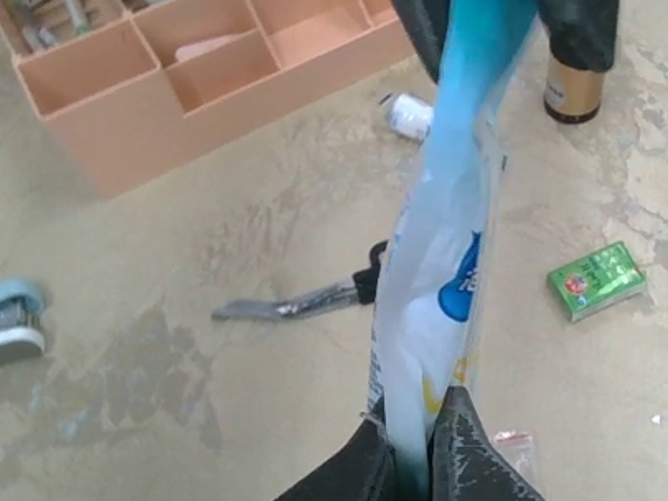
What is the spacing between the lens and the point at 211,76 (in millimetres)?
565

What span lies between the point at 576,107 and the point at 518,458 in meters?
0.273

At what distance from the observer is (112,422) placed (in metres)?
0.472

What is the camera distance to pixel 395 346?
0.124m

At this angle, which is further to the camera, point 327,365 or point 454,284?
point 327,365

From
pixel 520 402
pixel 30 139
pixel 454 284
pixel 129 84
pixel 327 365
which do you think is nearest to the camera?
pixel 454 284

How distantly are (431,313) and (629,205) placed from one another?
41.9 cm

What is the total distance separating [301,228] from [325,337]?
92 millimetres

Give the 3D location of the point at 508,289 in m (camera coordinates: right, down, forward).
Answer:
(0.119, 0.026, 0.471)

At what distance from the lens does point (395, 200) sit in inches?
20.78

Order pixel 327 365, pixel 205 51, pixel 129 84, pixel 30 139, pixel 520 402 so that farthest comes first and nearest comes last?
pixel 30 139, pixel 205 51, pixel 129 84, pixel 327 365, pixel 520 402

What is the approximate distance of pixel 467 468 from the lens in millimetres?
99

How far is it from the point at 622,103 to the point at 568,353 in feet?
0.747

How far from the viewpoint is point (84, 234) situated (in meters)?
0.559

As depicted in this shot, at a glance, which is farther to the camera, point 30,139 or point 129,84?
point 30,139

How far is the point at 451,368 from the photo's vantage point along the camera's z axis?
0.124 metres

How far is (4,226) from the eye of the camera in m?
0.577

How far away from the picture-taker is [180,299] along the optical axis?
1.685 ft

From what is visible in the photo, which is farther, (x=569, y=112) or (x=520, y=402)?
(x=569, y=112)

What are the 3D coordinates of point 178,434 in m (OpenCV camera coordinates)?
(-0.093, 0.115, 0.459)

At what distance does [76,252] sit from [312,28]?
10.01 inches

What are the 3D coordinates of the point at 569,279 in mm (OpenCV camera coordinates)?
(155, 19, 447)

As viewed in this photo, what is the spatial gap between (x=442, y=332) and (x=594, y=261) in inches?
14.16
